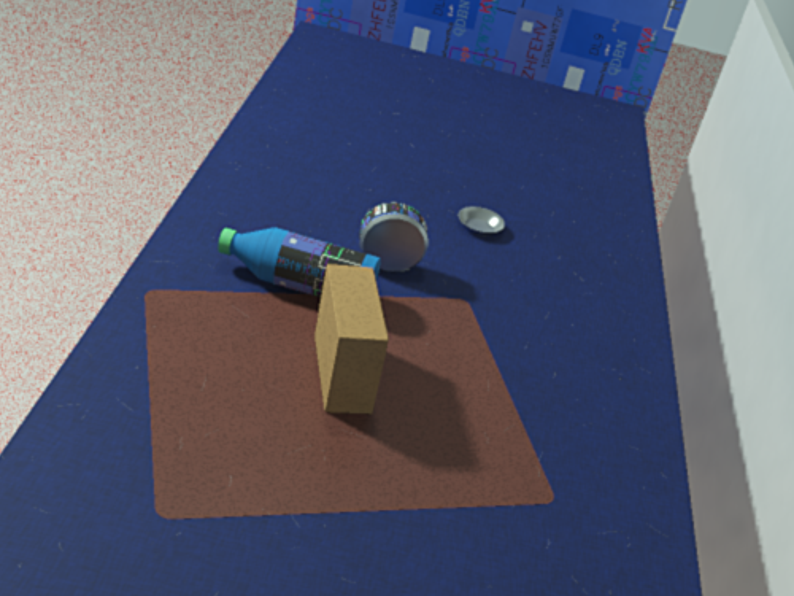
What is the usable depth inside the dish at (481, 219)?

approx. 12 mm

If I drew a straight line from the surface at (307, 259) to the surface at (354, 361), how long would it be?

approx. 205 mm

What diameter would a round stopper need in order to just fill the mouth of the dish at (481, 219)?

approx. 64 mm

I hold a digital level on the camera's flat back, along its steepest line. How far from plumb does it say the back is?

approx. 34 degrees

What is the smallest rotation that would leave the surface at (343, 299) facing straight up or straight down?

approx. 0 degrees

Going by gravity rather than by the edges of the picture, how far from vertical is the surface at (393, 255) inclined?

approx. 0 degrees

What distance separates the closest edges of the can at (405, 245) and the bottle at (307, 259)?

approx. 40 mm

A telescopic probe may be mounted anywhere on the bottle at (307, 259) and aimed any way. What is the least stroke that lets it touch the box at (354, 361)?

approx. 37 mm

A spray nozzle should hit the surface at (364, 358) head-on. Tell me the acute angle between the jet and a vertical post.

approx. 90 degrees

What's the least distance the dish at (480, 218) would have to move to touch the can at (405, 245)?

approx. 118 mm

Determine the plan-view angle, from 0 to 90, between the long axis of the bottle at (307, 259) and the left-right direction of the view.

approx. 13 degrees

